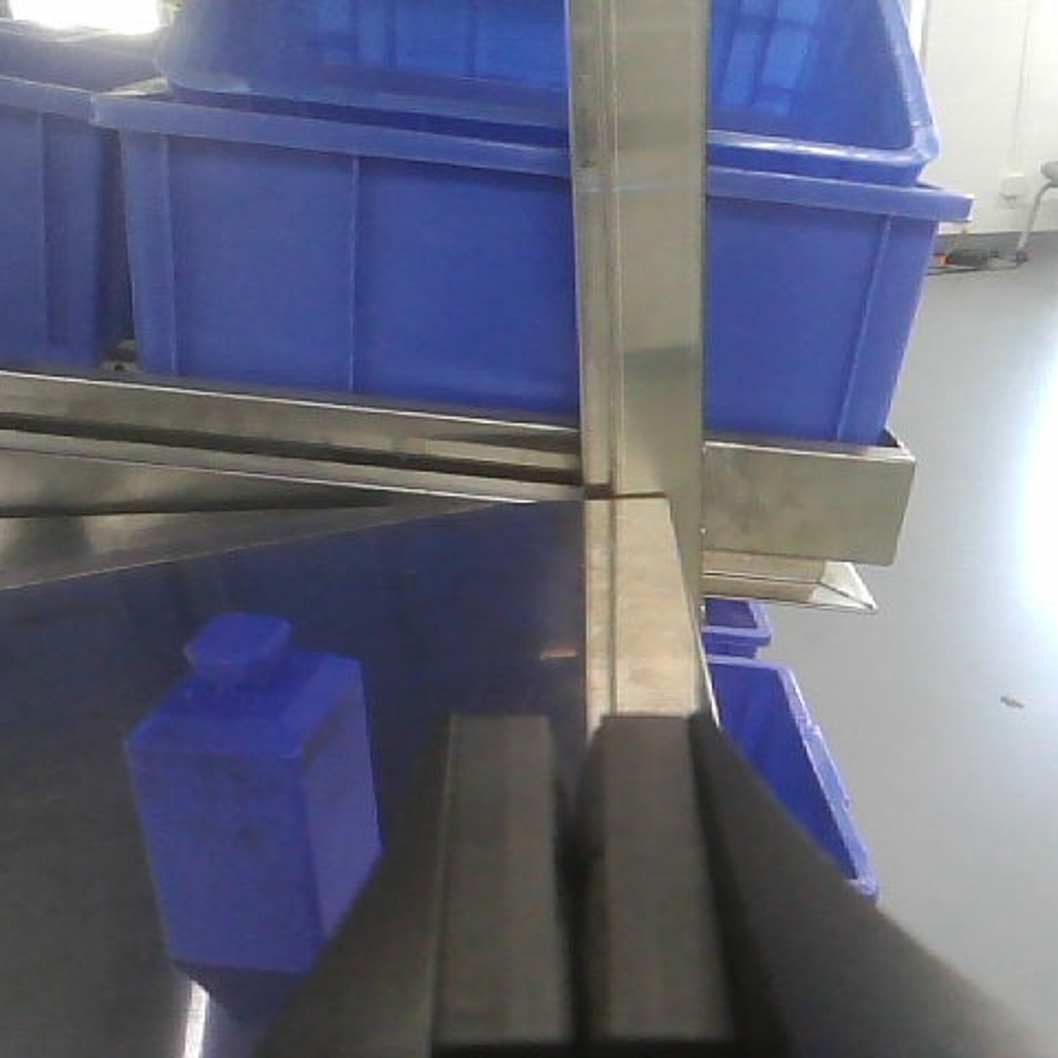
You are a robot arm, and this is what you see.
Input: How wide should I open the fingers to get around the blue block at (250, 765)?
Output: 5.2 cm
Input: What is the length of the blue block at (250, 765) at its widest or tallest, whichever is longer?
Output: 8.9 cm
